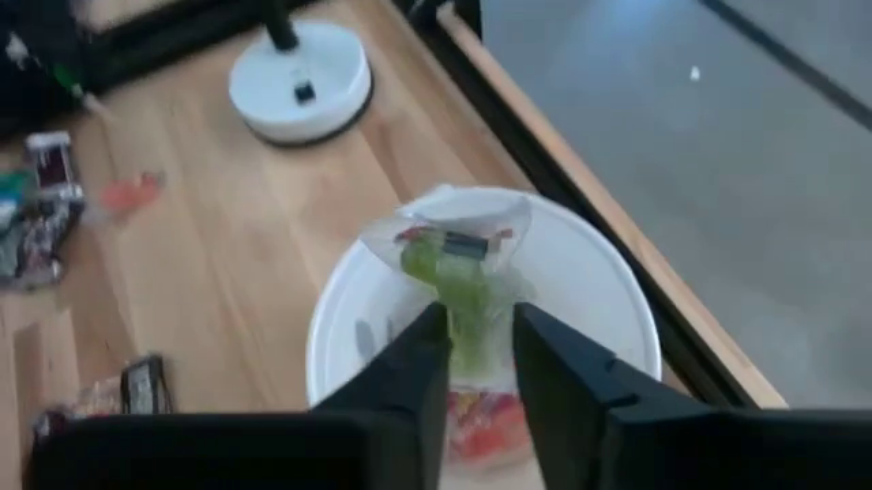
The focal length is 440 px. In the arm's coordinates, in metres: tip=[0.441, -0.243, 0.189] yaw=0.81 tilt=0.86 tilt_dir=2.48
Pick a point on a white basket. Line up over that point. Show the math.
White basket: at (600, 291)
Going straight down, the gripper lands at: (492, 415)
Offset right in the image ≈ 0.052 m
Offset up in the image ≈ 0.043 m
Image right, in the arm's axes = (cos(yaw), sin(yaw)) = (cos(0.81), sin(0.81)) = (0.689, 0.724)
Image up, in the arm's axes = (-sin(yaw), cos(yaw)) = (-0.724, 0.689)
Move = offset right × image right + offset up × image up = 0.052 × (0.689, 0.724) + 0.043 × (-0.724, 0.689) = (0.005, 0.067) m
Target = tip + move = (0.441, -0.243) + (0.005, 0.067) = (0.446, -0.176) m
Length of the move = √(0.005² + 0.067²) = 0.067 m
Already lined up (within 0.02 m)? 0.067 ≥ 0.02, so no
